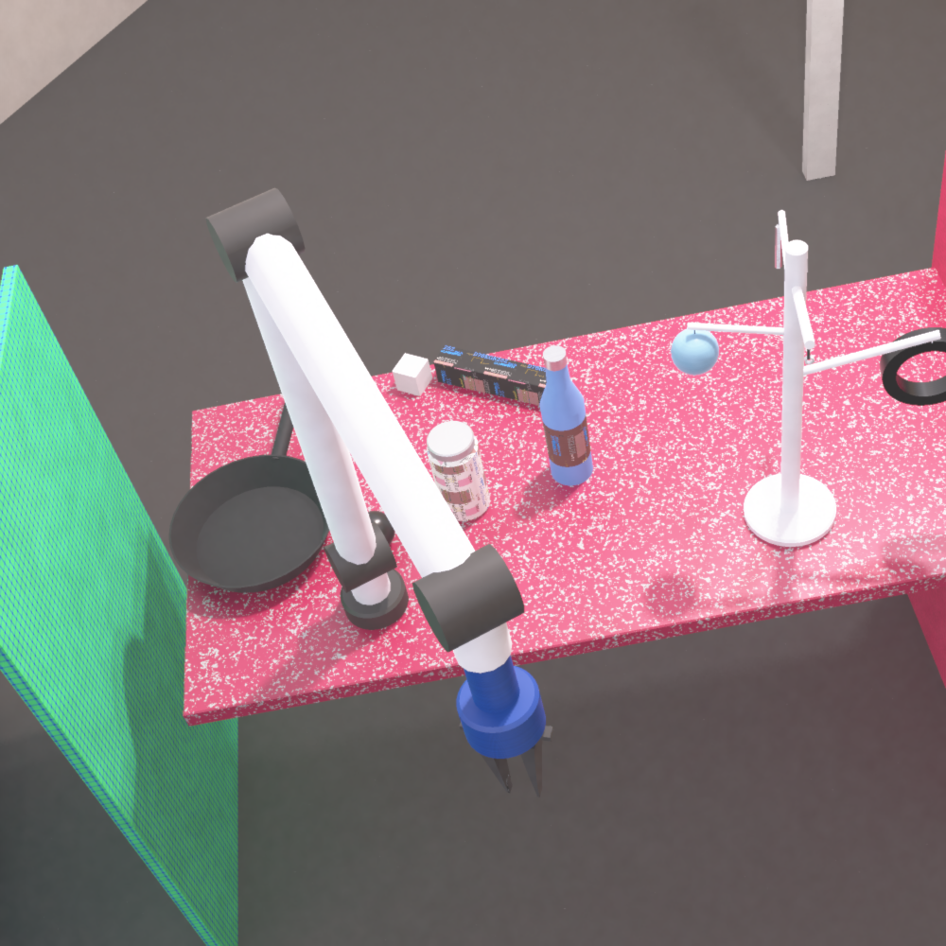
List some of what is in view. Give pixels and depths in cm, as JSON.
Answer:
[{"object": "bottle", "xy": [565, 422], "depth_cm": 185.6}, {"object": "pan", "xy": [251, 521], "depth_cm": 199.8}]

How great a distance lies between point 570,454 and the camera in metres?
1.905

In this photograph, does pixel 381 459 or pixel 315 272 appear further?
pixel 315 272

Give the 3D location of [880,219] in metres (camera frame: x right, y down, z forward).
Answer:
(0.990, -0.615, 3.370)

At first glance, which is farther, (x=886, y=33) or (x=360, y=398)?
(x=886, y=33)

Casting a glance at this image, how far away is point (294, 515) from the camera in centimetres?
199.3

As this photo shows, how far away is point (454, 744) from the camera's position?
8.533 ft

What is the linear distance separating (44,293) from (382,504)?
2.745m

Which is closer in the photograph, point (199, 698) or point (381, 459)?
point (381, 459)

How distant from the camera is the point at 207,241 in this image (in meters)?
3.727

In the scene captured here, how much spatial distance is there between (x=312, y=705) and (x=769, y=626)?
2.944ft

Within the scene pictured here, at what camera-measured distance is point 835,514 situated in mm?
1841

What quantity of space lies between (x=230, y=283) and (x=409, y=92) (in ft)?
2.900

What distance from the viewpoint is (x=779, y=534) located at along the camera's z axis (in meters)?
1.825

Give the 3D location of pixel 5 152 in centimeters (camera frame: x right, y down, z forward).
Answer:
(-140.6, -96.2, 416.7)

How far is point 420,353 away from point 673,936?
5.027 ft

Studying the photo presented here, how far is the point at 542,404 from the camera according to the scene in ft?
6.108

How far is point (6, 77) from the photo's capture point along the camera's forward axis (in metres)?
4.242
